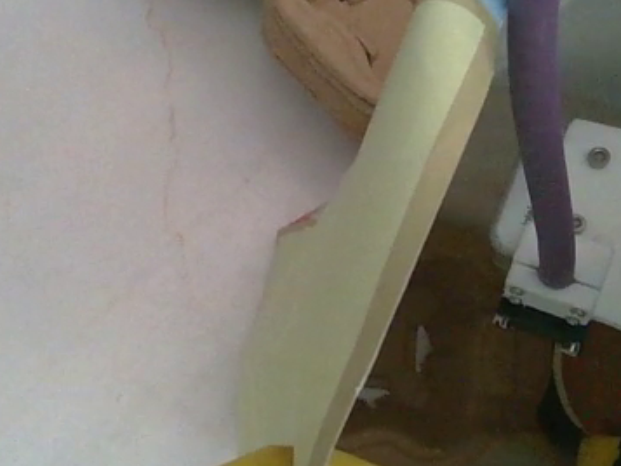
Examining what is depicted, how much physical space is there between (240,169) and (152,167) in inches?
1.75

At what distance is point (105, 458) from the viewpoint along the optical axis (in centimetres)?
31.2

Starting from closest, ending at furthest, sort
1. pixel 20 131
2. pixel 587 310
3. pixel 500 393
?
pixel 587 310
pixel 500 393
pixel 20 131

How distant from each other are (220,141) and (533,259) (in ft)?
0.696

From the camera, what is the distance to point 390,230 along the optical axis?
0.084 metres

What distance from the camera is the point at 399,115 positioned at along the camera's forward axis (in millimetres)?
90

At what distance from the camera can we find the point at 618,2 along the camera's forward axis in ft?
0.433

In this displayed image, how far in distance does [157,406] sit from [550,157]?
9.91 inches

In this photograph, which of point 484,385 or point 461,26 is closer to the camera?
point 461,26

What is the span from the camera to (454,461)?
29.1cm

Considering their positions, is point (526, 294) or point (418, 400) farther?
point (418, 400)

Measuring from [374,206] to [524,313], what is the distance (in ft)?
0.329

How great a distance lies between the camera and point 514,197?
18.0 cm

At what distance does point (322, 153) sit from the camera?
35.0 cm

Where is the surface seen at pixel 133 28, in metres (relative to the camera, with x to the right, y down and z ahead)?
(-0.093, -0.107, 0.353)

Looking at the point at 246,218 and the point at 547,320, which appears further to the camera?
the point at 246,218

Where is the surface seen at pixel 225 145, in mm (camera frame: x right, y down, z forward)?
(-43, -45, 346)

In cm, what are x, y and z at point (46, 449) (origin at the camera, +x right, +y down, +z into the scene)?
(-12.2, 10.0, 31.0)

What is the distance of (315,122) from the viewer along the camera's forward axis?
35.3cm

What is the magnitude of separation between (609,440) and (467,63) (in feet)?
0.595

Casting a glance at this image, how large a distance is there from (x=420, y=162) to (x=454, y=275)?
23.5 cm

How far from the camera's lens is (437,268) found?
1.033 feet

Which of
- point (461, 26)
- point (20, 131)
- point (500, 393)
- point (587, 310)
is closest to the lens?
point (461, 26)
